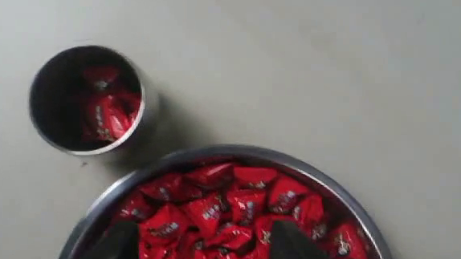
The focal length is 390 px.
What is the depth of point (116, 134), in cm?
26.5
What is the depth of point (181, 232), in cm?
27.2
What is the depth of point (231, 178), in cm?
28.0
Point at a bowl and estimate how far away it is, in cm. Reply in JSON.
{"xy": [91, 228], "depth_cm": 26.4}
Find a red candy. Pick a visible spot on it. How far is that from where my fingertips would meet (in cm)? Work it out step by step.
Where the fingertips would meet: pixel (204, 248), depth ≈ 12.0 cm
Red candy: pixel (257, 178), depth ≈ 27.1 cm
Ahead = object depth - fingertip depth = 27.1 - 12.0 = 15.1 cm
Right of the fingertips ≈ 3.5 cm
Down from the fingertips ≈ -0.8 cm
Distance = √(ahead² + right² + down²) = √(15.1² + 3.5² + (-0.8)²) = 15.5 cm
